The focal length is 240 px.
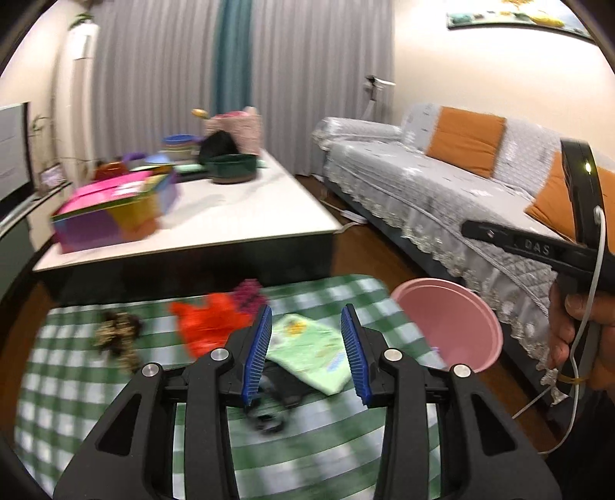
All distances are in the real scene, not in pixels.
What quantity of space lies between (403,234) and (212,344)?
850 mm

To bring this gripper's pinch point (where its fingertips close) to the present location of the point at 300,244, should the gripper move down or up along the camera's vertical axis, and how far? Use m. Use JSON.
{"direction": "up", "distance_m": 0.045}

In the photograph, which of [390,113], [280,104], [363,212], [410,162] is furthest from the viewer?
[390,113]

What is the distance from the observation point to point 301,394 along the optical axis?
220 mm

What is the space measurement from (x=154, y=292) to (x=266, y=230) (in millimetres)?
214

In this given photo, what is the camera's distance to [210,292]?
0.356 metres

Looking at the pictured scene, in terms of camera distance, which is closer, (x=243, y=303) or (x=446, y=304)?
(x=243, y=303)

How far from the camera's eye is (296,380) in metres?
0.233

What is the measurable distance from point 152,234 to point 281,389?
0.301 m

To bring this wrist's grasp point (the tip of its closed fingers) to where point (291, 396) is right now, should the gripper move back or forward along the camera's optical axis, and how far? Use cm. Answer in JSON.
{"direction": "forward", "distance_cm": 8.1}

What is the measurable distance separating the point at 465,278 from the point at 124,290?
910 millimetres

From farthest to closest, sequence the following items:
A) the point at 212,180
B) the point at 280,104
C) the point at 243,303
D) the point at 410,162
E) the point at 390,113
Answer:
the point at 390,113
the point at 280,104
the point at 410,162
the point at 212,180
the point at 243,303

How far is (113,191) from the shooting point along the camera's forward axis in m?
0.315

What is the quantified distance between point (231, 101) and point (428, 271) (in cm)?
187.2

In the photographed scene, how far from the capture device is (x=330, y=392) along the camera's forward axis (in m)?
0.214

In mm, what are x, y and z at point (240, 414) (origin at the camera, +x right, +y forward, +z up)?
(-73, 206, -178)

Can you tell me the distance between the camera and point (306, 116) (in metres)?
1.926

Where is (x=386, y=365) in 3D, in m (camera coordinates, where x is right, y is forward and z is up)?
(0.027, 0.071, -0.039)

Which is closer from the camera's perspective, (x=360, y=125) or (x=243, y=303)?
(x=243, y=303)

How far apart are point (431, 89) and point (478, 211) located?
1.543m

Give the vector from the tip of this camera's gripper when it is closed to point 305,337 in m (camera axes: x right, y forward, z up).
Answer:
(-0.003, 0.159, -0.076)

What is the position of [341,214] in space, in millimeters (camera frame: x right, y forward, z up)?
(209, 1441, 223)

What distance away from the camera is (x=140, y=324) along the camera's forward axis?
0.917ft

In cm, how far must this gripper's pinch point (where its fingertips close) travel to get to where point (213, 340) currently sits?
16.3

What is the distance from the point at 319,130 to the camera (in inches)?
65.55

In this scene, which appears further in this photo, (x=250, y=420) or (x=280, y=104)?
(x=280, y=104)

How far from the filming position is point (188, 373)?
67mm
